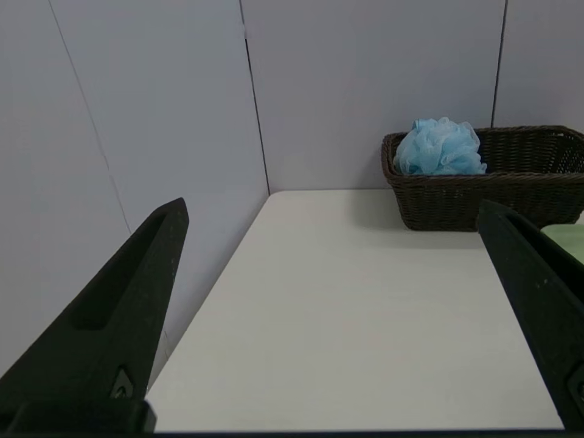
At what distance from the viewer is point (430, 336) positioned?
0.389m

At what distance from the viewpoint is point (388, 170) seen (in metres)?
0.528

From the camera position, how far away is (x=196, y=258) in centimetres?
50.0

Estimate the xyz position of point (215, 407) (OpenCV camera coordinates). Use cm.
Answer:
(-6.8, 16.8, 34.9)

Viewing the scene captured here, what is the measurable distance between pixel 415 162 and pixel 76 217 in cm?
42.4

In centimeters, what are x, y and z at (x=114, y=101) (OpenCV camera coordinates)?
(-15.7, -10.4, 35.2)

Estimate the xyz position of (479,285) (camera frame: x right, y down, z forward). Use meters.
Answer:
(0.219, 0.078, 0.449)

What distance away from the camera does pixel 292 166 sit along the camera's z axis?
744mm

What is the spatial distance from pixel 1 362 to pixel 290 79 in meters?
0.559

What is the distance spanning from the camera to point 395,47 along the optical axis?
24.04 inches

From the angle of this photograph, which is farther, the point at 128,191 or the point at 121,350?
the point at 128,191

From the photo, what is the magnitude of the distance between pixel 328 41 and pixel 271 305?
42.6cm

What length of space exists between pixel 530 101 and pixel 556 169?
0.115m

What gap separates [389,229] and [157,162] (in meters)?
0.346

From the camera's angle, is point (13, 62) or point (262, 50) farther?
point (262, 50)

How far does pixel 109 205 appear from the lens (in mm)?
347

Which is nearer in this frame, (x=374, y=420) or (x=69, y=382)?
(x=69, y=382)

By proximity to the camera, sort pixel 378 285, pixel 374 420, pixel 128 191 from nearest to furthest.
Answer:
pixel 374 420 < pixel 128 191 < pixel 378 285

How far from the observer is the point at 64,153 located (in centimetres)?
30.2

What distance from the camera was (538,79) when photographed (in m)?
0.594

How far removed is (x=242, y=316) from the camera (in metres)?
0.454

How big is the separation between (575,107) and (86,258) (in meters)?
0.707

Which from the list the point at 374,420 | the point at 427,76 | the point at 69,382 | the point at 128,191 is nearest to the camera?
the point at 69,382
